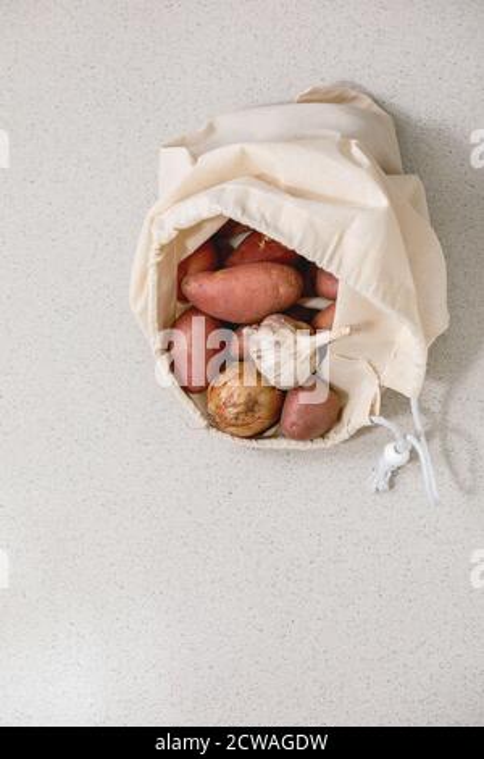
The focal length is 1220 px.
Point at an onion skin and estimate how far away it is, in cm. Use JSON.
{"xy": [242, 402], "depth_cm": 111.1}
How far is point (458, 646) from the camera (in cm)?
121.8
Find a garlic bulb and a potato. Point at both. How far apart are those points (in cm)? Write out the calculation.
Garlic bulb: at (287, 349), depth ≈ 108.5 cm
Potato: at (244, 291), depth ≈ 109.4 cm
Gap across the image ≈ 6.5 cm
Depth gap = 109.4 - 108.5 = 0.9 cm
Distance = √(gap across the image² + depth gap²) = √(6.5² + 0.9²) = 6.6 cm
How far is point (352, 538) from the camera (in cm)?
122.4
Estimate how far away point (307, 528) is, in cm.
122.9
